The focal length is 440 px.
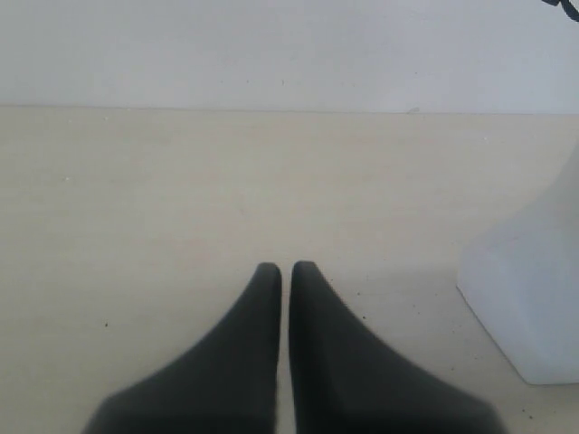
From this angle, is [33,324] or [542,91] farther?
[542,91]

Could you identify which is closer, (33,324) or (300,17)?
(33,324)

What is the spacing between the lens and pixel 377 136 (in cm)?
65.8

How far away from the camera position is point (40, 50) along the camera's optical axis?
58.8 centimetres

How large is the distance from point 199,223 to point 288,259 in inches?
3.93

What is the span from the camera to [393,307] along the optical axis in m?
0.375

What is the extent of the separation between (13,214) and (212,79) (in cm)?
32.6

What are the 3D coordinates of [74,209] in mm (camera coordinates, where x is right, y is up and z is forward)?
(-213, -13, 448)

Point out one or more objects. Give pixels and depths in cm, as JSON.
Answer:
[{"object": "bare worktop", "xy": [136, 200], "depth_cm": 47.0}]

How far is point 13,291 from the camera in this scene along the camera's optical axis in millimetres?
354

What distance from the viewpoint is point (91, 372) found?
30.2 cm

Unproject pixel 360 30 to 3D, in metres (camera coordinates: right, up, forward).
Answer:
(0.104, 0.240, 0.645)

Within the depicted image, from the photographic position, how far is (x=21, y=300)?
347 millimetres

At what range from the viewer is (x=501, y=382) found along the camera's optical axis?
32.4 cm

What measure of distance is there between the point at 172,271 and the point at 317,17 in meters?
0.418

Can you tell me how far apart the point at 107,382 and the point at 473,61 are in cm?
67.4

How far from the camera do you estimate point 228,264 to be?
1.313ft

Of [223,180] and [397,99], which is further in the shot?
[397,99]
